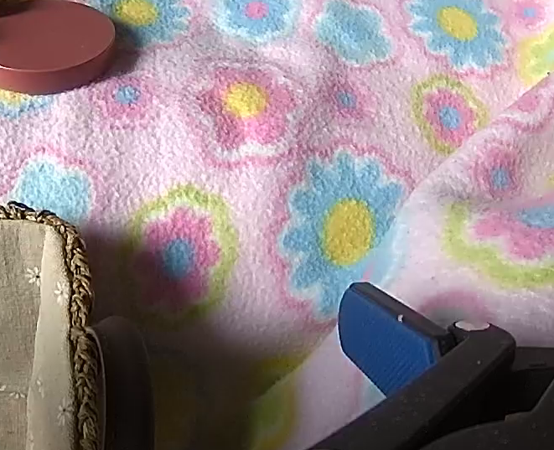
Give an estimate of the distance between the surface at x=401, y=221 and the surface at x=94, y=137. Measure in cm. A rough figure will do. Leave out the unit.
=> 14
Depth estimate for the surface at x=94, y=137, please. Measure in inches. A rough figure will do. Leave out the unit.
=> 10
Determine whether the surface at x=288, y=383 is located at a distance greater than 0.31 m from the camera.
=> Nope.
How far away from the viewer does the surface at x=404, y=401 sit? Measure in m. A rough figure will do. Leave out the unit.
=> 0.08
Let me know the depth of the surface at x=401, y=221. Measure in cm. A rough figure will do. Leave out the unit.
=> 22
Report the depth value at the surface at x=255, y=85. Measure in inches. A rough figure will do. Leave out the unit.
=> 12
